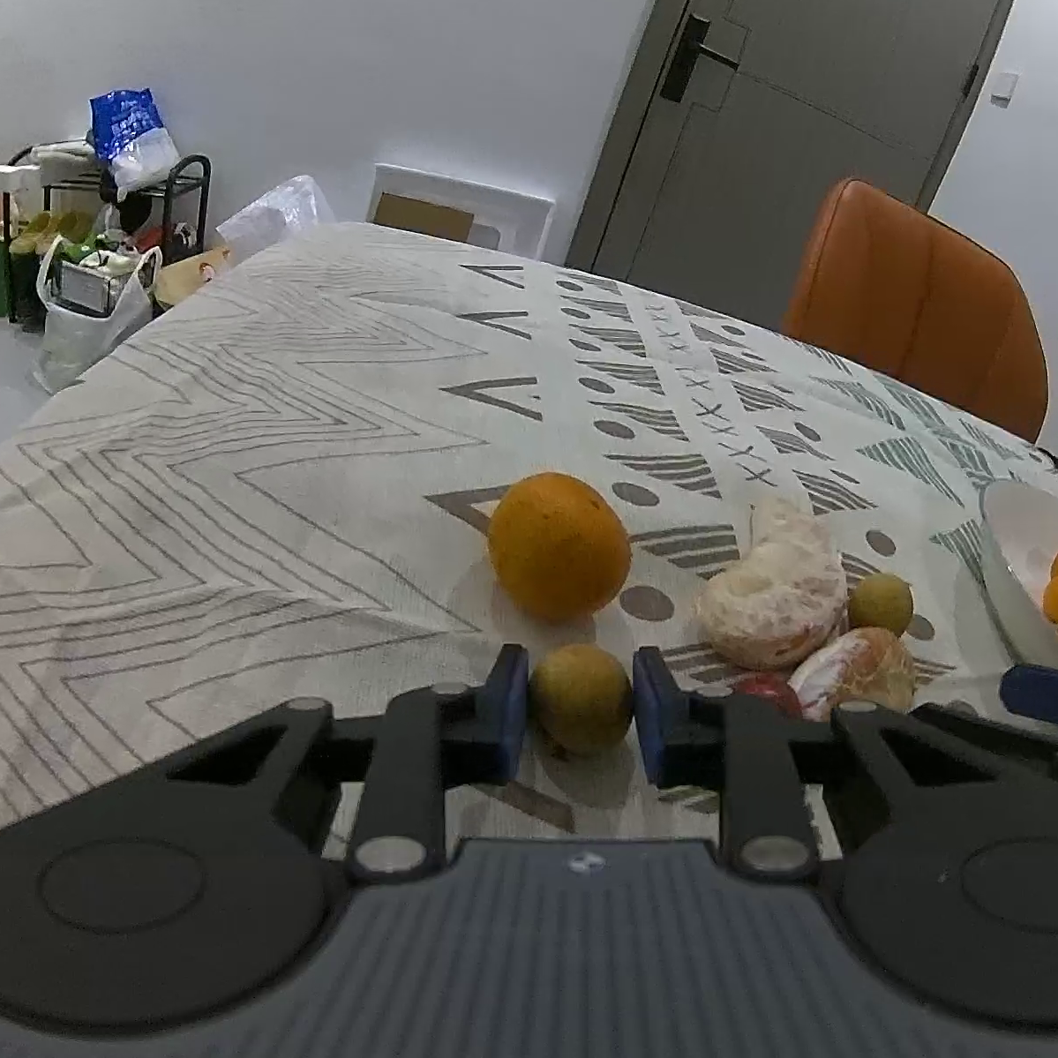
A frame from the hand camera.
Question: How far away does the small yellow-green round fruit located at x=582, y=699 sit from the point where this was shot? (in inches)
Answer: approx. 5 inches

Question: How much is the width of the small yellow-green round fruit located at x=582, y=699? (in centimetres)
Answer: approx. 2 centimetres

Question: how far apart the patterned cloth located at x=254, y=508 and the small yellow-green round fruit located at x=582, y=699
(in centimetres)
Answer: approx. 12 centimetres

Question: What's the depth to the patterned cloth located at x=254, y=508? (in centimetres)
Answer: approx. 18 centimetres

